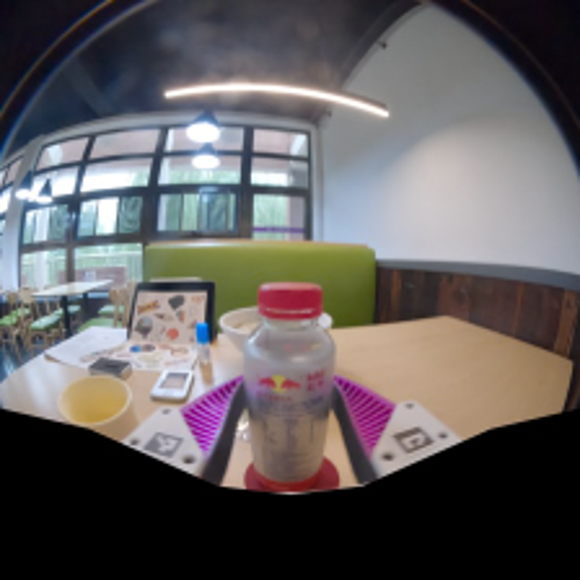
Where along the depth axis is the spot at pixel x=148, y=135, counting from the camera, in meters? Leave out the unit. 1.962
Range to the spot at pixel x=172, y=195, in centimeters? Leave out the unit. 229.6
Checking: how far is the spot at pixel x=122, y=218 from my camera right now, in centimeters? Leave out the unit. 209.5
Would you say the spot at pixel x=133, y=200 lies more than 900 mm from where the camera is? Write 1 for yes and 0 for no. 1
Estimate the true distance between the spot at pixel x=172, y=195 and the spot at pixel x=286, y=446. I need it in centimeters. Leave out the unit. 289.3
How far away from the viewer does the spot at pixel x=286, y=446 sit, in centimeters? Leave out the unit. 10.3
